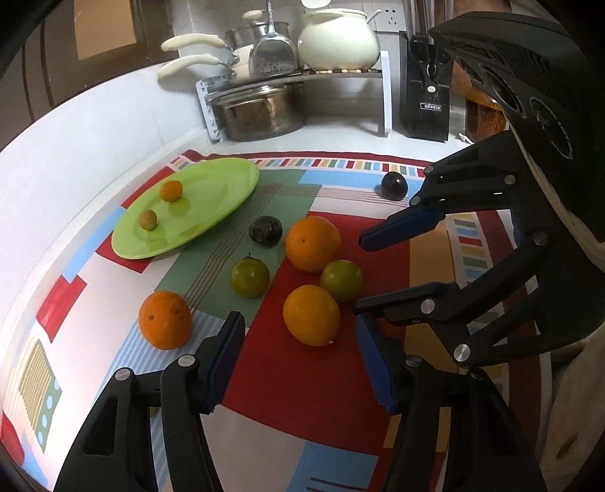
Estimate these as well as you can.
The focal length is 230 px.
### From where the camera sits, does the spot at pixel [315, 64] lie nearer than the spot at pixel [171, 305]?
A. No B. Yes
A.

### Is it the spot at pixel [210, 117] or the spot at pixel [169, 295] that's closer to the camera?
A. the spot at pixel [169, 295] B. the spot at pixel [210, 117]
A.

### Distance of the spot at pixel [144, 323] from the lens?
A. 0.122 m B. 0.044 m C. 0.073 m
A.

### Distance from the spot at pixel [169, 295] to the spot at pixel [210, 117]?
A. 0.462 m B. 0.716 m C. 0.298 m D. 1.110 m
A.

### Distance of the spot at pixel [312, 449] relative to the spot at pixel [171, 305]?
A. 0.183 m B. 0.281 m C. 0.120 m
C.

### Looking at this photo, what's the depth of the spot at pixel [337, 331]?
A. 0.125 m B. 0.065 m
A.

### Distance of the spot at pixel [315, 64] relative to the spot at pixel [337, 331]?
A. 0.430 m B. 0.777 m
A.

